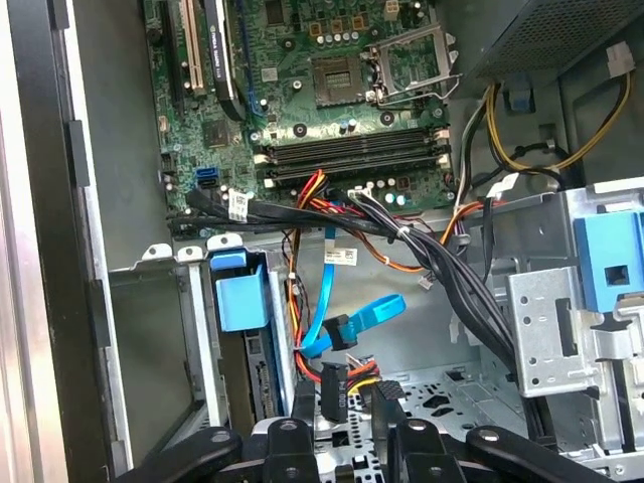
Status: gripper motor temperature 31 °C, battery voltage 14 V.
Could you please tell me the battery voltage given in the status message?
The battery voltage is 14 V.
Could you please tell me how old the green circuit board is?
I can't tell the board's age from the photo.
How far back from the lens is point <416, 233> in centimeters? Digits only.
28.1
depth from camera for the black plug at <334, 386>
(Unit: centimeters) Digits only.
17.7
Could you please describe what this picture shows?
It shows the inside of an open desktop computer case, with a green circuit board, bundles of cables and metal drive bays, and a black gripper at the bottom edge.
